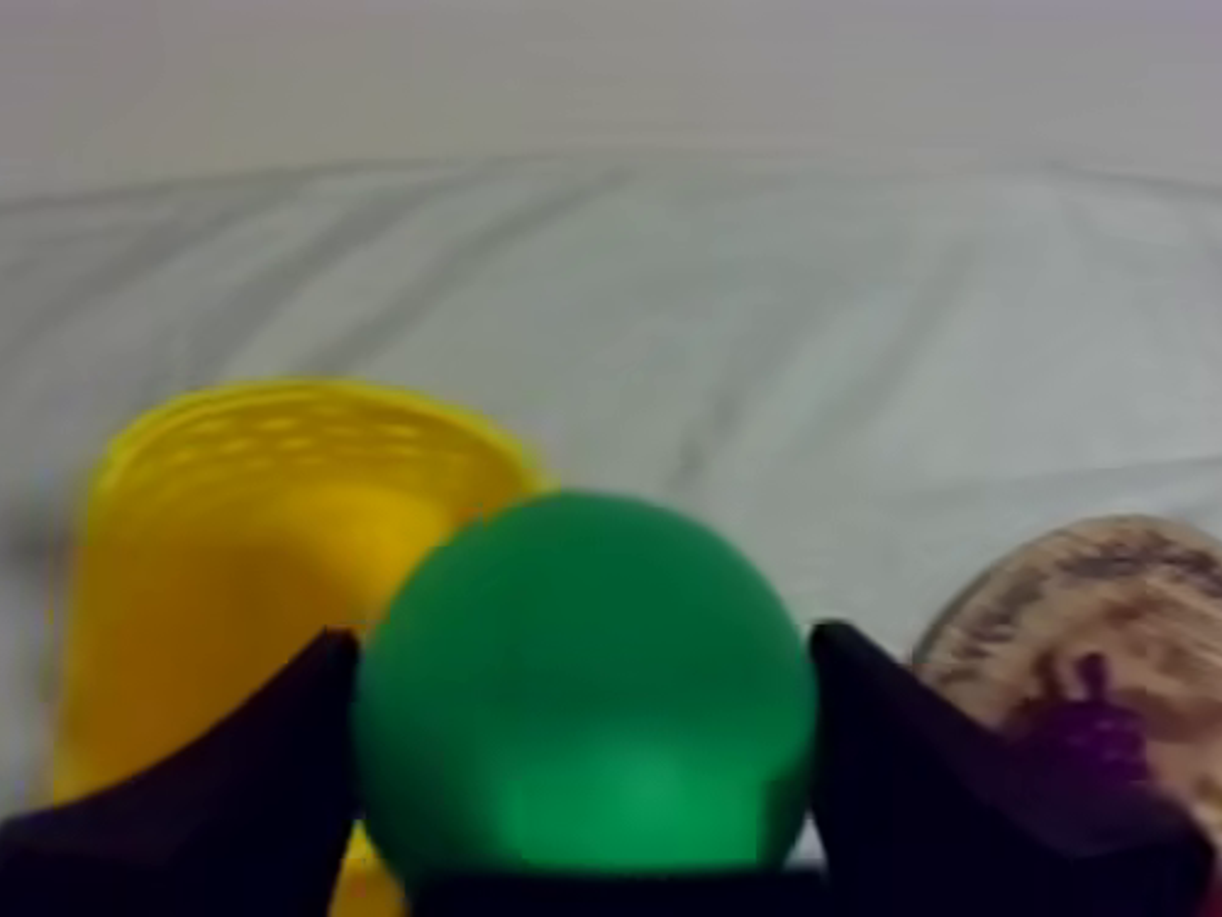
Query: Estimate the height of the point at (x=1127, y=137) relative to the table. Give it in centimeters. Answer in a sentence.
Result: Its height is 4.6 cm.
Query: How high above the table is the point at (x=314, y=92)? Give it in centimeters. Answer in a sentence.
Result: It's 6.5 cm up.
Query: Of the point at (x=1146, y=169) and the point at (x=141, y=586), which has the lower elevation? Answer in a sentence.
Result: It's the point at (x=1146, y=169).
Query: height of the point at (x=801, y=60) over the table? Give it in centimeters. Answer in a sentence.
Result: Its height is 8.2 cm.
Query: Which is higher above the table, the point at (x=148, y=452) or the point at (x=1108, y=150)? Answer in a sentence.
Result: The point at (x=148, y=452) is higher.
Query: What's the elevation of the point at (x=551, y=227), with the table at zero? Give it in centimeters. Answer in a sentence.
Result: Its height is 0.0 cm.
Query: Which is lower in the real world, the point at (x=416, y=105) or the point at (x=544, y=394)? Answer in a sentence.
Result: The point at (x=544, y=394) is lower.
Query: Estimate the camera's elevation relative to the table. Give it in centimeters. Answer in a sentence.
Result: The camera is at 45.4 cm.
